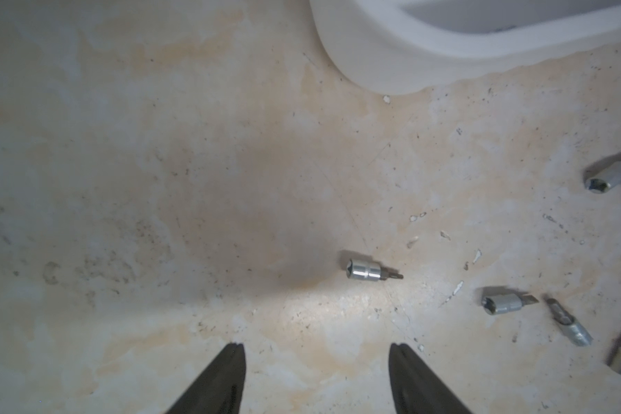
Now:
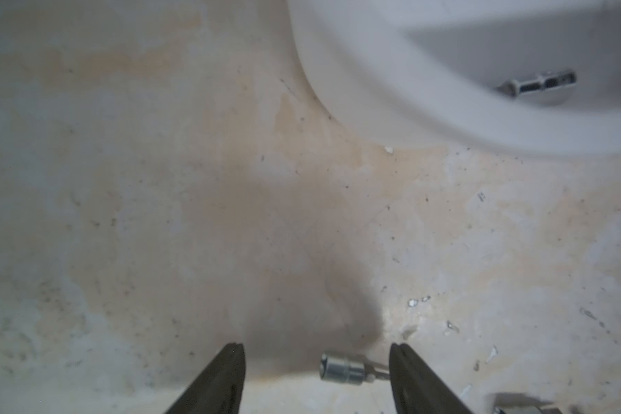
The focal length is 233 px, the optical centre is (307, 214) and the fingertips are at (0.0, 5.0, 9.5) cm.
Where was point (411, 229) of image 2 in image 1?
[407, 160]
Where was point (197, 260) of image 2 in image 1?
[250, 196]
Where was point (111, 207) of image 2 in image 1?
[185, 160]
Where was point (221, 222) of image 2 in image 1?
[265, 166]
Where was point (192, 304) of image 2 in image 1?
[248, 231]
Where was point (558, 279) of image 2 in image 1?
[524, 192]
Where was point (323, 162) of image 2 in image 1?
[338, 114]
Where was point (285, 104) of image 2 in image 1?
[307, 71]
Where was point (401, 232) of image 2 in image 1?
[400, 163]
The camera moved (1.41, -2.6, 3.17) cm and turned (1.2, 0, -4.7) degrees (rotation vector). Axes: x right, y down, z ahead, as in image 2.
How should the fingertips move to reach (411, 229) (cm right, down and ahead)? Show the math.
Match in image 1: (407, 160)
Lens distortion: small, but non-square pixels can throw off triangulation
Estimated depth ≈ 9.7 cm
Right of the camera = (x - centre x) · depth / focal length = (411 - 307) · 9.7 / 233 = 4.3 cm
Down from the camera = (y - centre y) · depth / focal length = (229 - 214) · 9.7 / 233 = 0.6 cm
From the fingertips = (right, down, depth) - fingertips = (4.3, 0.6, 9.7) - (0.0, 5.0, 9.5) = (4.3, -4.4, 0.2) cm
Is that point where the fingertips would close? no
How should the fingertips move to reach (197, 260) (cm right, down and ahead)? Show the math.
Match in image 1: (250, 196)
Lens distortion: small, but non-square pixels can throw off triangulation
Estimated depth ≈ 9.3 cm
Right of the camera = (x - centre x) · depth / focal length = (197 - 307) · 9.3 / 233 = -4.4 cm
Down from the camera = (y - centre y) · depth / focal length = (260 - 214) · 9.3 / 233 = 1.8 cm
From the fingertips = (right, down, depth) - fingertips = (-4.4, 1.8, 9.3) - (0.0, 5.0, 9.5) = (-4.4, -3.2, -0.2) cm
Is that point where the fingertips would close? no
